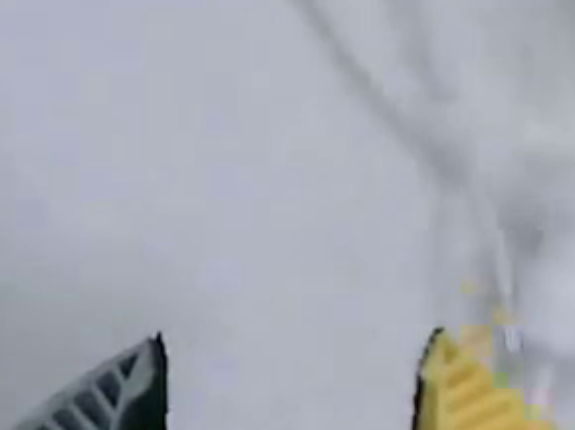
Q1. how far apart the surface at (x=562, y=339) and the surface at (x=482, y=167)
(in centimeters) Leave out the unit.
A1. 4.8

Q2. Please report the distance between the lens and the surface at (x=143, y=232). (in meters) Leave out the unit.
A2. 0.258

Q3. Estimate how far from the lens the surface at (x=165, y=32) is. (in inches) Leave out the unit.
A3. 9.8

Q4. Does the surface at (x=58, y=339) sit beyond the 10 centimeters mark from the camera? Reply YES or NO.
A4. YES

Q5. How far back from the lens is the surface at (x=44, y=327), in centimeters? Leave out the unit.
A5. 27.2

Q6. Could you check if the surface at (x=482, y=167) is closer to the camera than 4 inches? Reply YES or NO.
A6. NO

